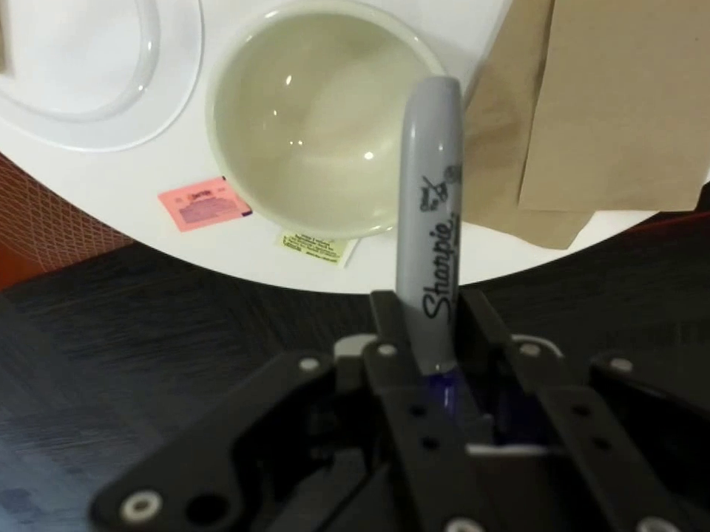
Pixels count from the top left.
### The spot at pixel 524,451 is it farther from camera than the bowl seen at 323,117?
nope

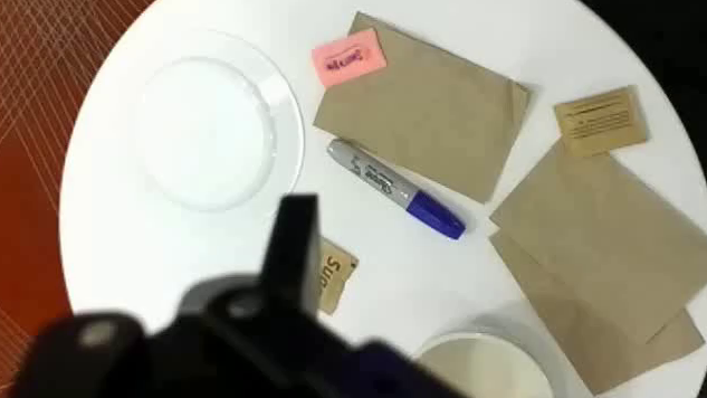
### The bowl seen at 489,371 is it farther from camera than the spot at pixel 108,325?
yep

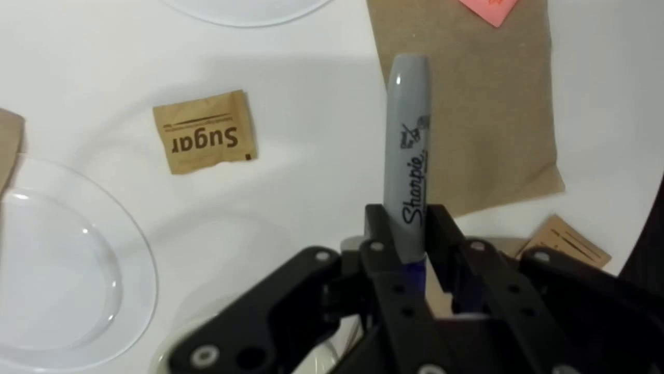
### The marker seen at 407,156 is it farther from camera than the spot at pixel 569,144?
nope

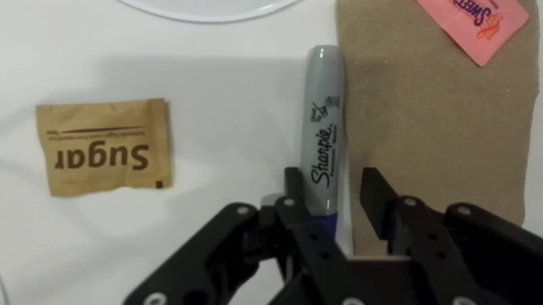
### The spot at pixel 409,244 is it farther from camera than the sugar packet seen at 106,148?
nope

